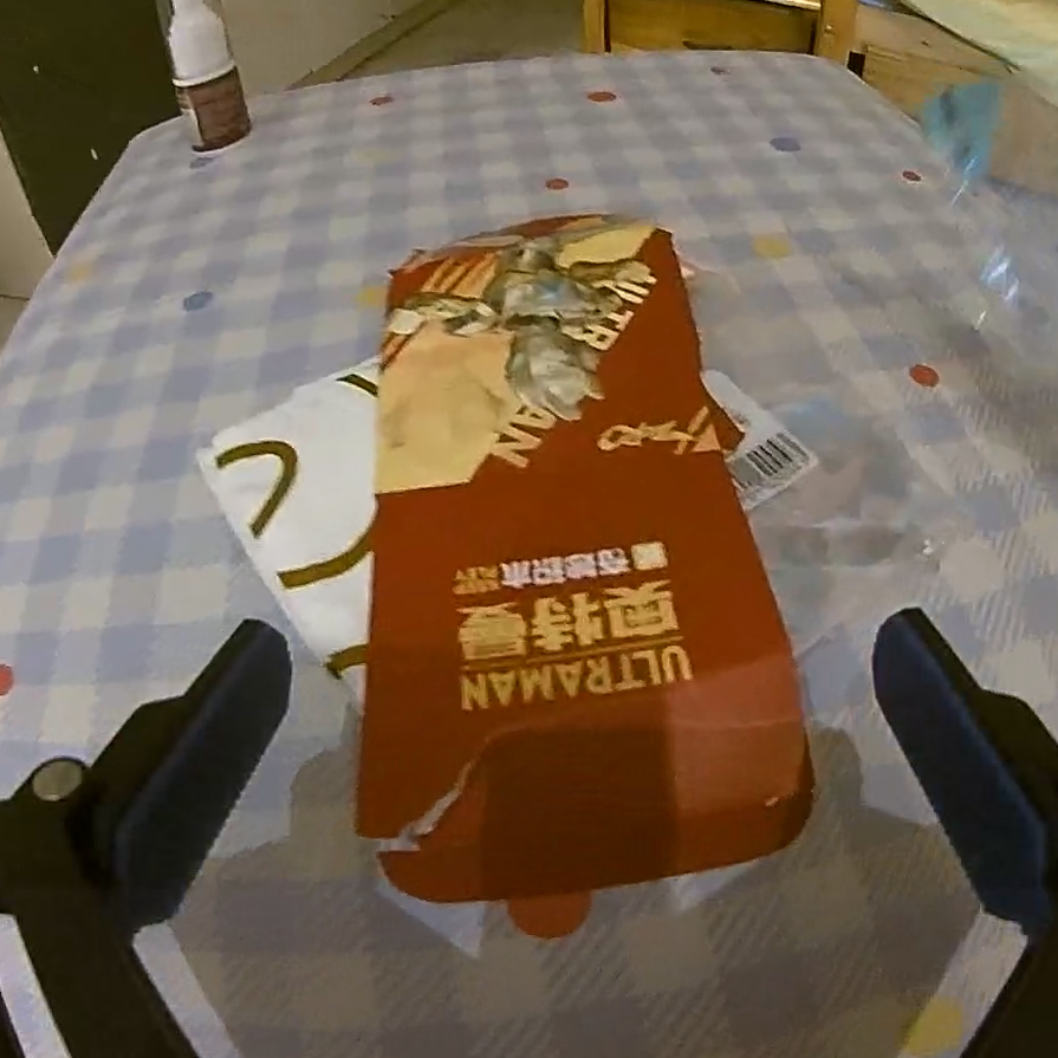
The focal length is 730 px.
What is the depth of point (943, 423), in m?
0.188
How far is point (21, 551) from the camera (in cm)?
15.8
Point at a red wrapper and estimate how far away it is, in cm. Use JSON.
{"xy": [572, 636], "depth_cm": 13.1}
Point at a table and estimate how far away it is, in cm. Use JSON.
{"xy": [28, 577], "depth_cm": 15.2}
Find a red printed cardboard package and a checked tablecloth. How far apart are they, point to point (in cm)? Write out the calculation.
Red printed cardboard package: at (572, 530), depth ≈ 14.9 cm
Checked tablecloth: at (111, 364), depth ≈ 20.8 cm
Gap in the image plane ≈ 16.2 cm
Depth gap = 20.8 - 14.9 = 5.9 cm
Total distance = sqrt(gap in the image plane^2 + depth gap^2) = sqrt(16.2^2 + 5.9^2) = 17.2 cm
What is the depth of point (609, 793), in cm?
11.1
